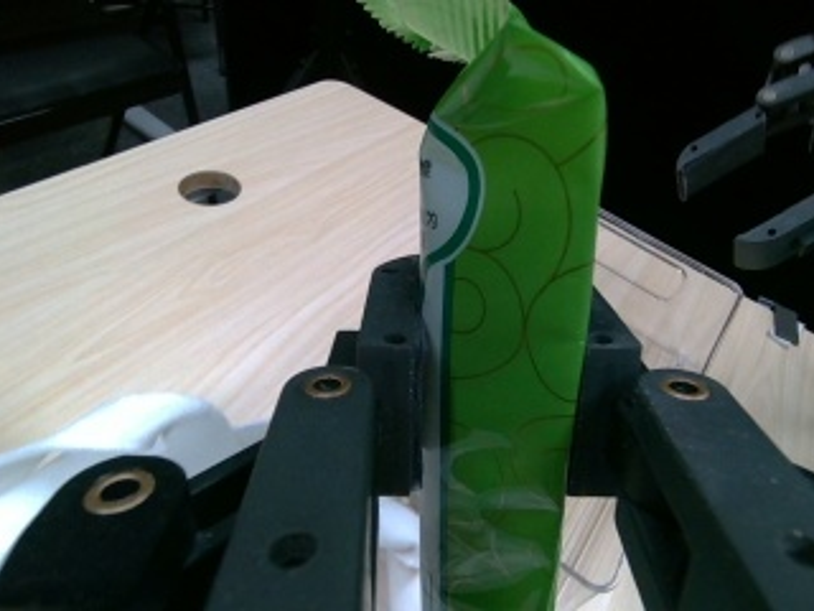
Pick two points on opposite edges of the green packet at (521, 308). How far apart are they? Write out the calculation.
Real size ≈ 2.3 cm
Edges: (423, 308), (588, 308)
Size in the image = 588 - 423 = 165 px
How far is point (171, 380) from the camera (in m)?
0.33
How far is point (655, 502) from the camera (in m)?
0.07
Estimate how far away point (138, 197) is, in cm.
43.3
